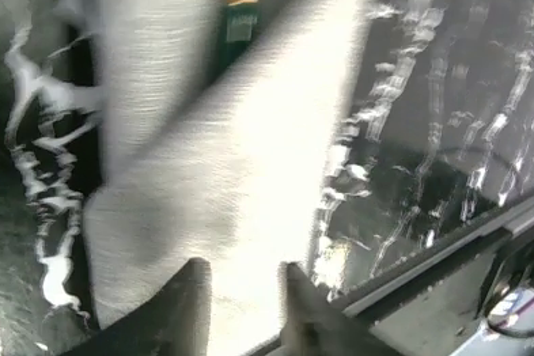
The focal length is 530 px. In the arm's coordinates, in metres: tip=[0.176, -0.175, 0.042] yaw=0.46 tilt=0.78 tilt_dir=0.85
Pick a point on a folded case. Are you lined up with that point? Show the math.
Folded case: pixel (161, 49)
Spot straight below the gripper: (216, 251)
Offset right in the picture ≈ -0.011 m
Offset up in the picture ≈ 0.061 m
Picture right, in the arm's axes = (cos(yaw), sin(yaw)) = (cos(0.46), sin(0.46)) = (0.896, 0.444)
Picture up, in the arm's axes = (-sin(yaw), cos(yaw)) = (-0.444, 0.896)
Move = offset right × picture right + offset up × picture up = -0.011 × (0.896, 0.444) + 0.061 × (-0.444, 0.896) = (-0.037, 0.050) m
New position = tip + move = (0.176, -0.175) + (-0.037, 0.050) = (0.139, -0.125) m
Length of the move = √((-0.037)² + 0.050²) = 0.062 m
Lined up (within 0.02 m)? 0.062 ≥ 0.02, so no
